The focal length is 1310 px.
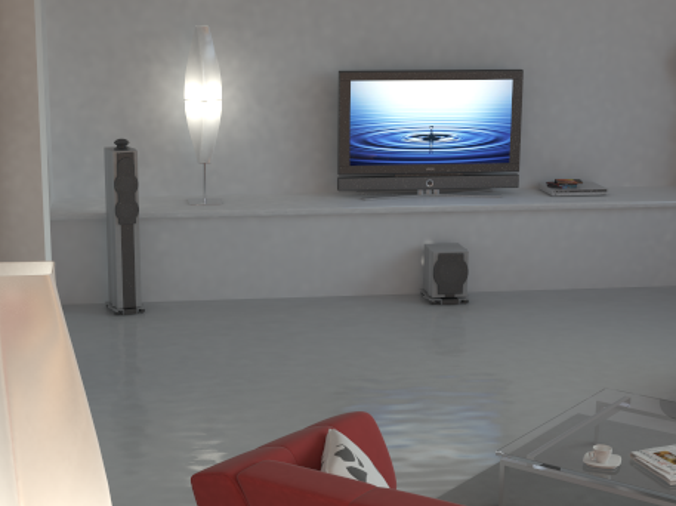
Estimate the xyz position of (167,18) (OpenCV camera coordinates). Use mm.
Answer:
(-1218, -1677, 9391)

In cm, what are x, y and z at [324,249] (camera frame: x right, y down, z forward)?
(-10, -3, 931)

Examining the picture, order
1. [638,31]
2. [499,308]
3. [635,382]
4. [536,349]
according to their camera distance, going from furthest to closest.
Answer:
[638,31] → [499,308] → [536,349] → [635,382]

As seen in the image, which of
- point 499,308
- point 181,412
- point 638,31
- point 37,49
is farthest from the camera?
point 638,31

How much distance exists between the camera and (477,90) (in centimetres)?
962

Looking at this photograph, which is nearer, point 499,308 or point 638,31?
point 499,308

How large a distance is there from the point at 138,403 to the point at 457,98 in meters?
3.76

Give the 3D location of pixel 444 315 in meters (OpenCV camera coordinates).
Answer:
(0.72, 0.43, 8.89)

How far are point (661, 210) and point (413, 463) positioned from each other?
165 inches

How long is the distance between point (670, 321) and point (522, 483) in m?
3.20

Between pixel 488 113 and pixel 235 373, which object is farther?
pixel 488 113

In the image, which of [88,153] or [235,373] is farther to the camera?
[88,153]

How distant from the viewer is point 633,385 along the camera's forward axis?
744 cm

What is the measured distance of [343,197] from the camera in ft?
31.6

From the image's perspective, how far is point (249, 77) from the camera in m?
9.57

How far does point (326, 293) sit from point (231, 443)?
9.92 feet

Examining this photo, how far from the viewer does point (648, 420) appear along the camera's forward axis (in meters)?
5.98

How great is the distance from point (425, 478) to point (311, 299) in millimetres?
3383

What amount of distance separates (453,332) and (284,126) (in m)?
2.20

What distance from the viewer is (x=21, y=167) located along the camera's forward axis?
5.22 m

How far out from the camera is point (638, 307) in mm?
9172

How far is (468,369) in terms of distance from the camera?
771cm

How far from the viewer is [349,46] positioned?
964 centimetres
